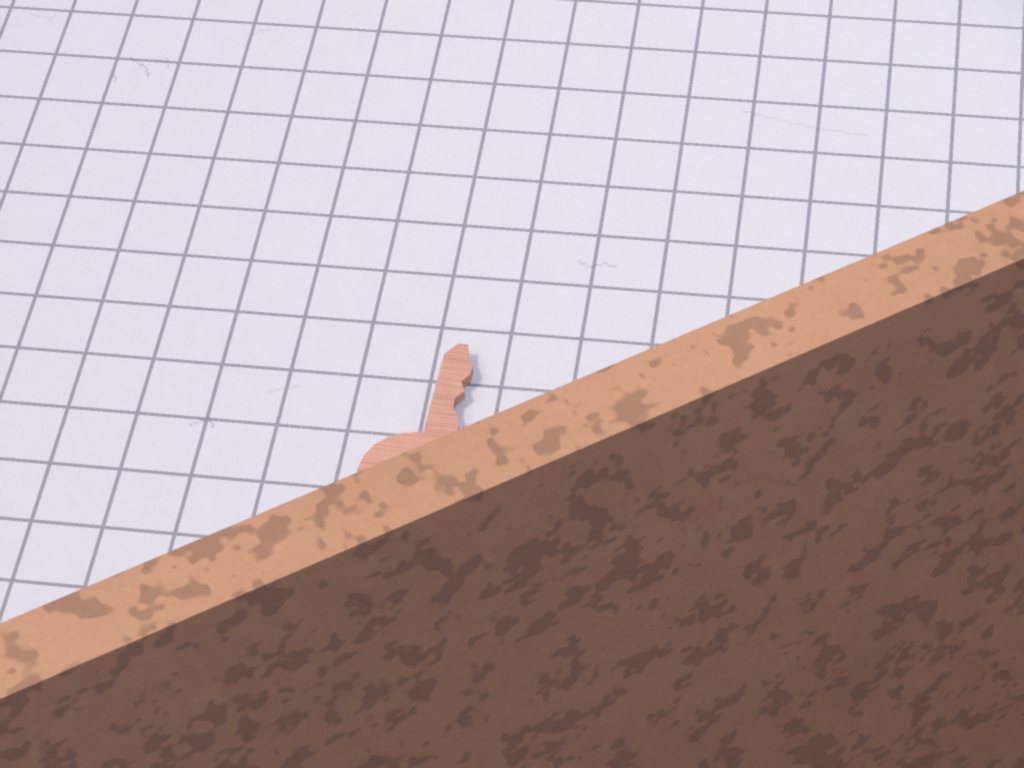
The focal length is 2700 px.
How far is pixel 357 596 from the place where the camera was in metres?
0.227

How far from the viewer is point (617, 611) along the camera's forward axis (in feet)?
0.812

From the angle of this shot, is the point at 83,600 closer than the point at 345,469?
Yes

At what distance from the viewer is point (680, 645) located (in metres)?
0.257

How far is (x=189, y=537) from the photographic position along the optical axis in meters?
0.499

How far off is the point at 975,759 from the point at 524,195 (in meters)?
0.263

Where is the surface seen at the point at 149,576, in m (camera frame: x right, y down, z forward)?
(-0.030, 0.016, 0.221)

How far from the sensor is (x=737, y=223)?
542 millimetres

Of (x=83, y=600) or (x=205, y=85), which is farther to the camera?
(x=205, y=85)

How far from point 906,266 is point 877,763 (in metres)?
0.076

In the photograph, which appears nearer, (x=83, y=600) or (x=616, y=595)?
(x=83, y=600)

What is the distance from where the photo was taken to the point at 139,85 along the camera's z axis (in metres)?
0.577

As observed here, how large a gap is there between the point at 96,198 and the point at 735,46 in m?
0.139

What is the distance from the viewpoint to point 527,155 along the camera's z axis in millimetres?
558

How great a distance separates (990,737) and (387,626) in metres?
0.097

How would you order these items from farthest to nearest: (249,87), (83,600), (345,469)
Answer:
(249,87) > (345,469) > (83,600)

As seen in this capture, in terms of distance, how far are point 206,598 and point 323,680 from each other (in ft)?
0.060

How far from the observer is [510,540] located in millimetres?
232

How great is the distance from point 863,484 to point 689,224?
29.4cm

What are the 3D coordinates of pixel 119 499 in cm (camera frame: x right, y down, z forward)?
(-7.3, 2.2, 50.5)

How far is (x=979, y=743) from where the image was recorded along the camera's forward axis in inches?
11.90

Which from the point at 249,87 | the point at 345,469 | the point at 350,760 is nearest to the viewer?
the point at 350,760

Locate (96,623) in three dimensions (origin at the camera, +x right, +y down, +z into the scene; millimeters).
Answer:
(-34, 19, 218)
